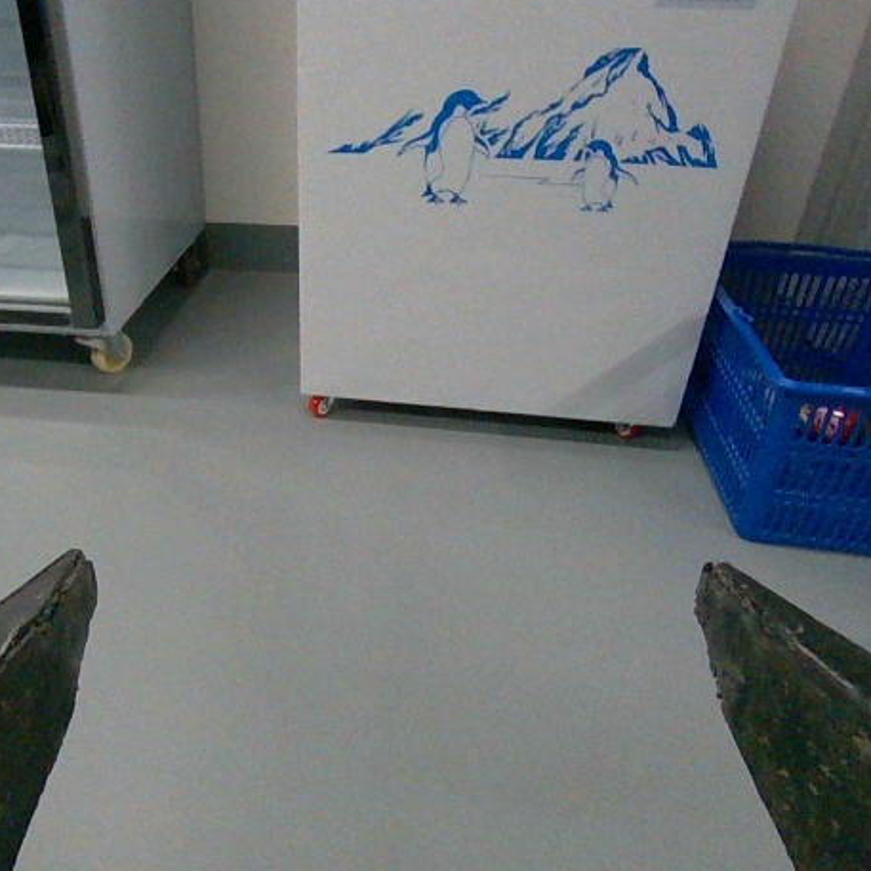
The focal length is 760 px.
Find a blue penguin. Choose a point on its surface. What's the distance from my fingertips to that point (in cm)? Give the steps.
Where the fingertips would meet: at (394, 585), depth ≈ 10.2 cm
Blue penguin: at (452, 141), depth ≈ 81.3 cm
Forward = object depth - fingertip depth = 81.3 - 10.2 = 71.1 cm
Right of the fingertips ≈ 12.5 cm
Down from the fingertips ≈ -32.4 cm
Total distance = √(forward² + right² + down²) = √(71.1² + 12.5² + (-32.4)²) = 79.1 cm
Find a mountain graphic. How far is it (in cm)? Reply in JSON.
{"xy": [618, 103], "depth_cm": 77.3}
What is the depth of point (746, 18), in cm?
72.2
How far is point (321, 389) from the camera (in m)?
0.986
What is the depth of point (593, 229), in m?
0.843
